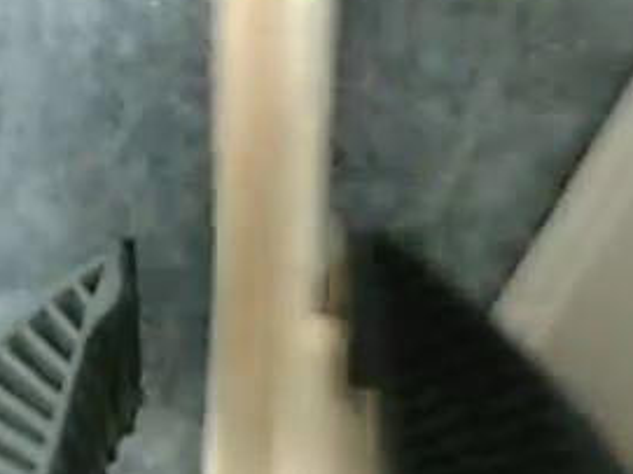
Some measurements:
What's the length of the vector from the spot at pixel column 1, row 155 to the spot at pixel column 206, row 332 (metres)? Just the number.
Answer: 0.033
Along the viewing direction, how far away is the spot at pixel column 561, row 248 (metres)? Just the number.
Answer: 0.131
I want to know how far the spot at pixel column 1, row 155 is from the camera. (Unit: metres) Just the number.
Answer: 0.119
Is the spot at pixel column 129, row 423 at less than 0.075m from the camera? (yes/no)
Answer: No
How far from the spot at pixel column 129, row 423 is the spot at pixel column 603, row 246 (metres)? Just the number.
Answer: 0.059
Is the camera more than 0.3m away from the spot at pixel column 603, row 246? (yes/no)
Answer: No
